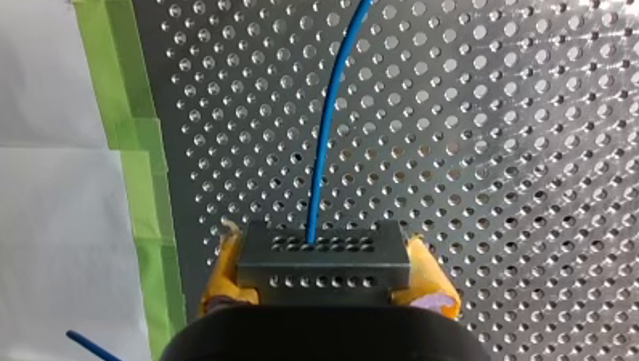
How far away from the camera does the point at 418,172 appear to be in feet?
1.21

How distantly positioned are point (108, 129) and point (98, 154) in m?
0.03

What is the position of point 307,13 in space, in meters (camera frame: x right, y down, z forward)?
(-0.009, -0.120, 0.352)

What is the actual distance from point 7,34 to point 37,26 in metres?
0.03

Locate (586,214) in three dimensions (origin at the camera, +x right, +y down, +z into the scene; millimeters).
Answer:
(195, 25, 355)

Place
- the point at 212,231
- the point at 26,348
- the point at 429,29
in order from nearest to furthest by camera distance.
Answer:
the point at 429,29, the point at 212,231, the point at 26,348

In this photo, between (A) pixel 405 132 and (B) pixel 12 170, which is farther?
(B) pixel 12 170

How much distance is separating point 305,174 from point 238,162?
0.186ft

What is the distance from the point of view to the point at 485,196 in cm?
36.7

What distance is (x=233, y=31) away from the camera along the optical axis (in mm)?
368

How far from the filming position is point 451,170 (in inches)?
14.43

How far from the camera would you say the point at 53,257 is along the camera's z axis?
1.554 ft

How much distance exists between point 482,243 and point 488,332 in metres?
0.08

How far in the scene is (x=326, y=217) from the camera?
0.40 metres

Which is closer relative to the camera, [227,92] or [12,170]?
[227,92]

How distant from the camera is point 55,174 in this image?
1.432 feet

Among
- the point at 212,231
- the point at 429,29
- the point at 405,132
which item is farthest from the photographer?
the point at 212,231

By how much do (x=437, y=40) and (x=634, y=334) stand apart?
27.2 cm

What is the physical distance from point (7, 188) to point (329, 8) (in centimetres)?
34.6

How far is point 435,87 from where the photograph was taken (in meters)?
0.35

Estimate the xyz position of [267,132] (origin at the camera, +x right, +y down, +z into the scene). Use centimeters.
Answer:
(-4.2, -3.8, 38.5)

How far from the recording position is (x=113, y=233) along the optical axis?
44.3cm

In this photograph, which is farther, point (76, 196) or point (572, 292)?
point (76, 196)
